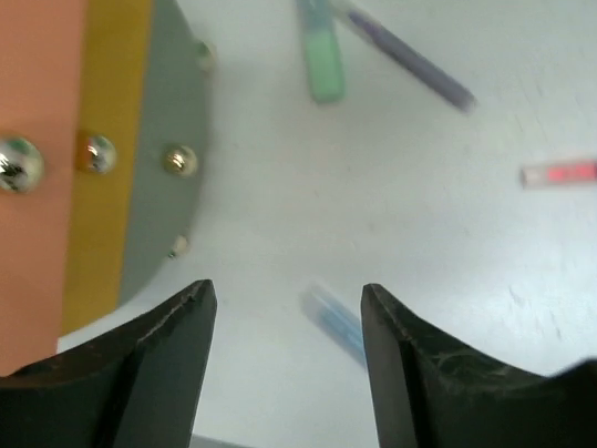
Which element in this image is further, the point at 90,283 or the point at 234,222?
the point at 234,222

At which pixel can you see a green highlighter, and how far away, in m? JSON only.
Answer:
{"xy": [321, 39], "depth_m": 0.307}

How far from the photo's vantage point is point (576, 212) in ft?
0.896

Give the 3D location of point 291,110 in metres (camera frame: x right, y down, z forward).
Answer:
(-0.005, -0.086, 0.334)

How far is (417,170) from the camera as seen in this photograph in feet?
1.002

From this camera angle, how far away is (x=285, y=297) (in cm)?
35.2

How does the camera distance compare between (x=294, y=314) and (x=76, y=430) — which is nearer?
(x=76, y=430)

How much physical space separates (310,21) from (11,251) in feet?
0.793

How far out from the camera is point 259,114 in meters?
0.344

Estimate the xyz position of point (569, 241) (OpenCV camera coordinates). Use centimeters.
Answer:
(17.5, 1.1, 27.6)

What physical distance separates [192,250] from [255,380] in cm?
12.6

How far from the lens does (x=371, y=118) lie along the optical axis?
31.3cm

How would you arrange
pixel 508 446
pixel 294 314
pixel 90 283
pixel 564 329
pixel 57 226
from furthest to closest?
pixel 294 314
pixel 564 329
pixel 90 283
pixel 57 226
pixel 508 446

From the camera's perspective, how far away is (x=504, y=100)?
0.925ft

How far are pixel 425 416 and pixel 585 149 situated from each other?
10.43 inches

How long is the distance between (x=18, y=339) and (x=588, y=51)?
13.32 inches

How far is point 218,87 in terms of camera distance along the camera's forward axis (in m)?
0.354

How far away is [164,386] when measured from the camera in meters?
0.098
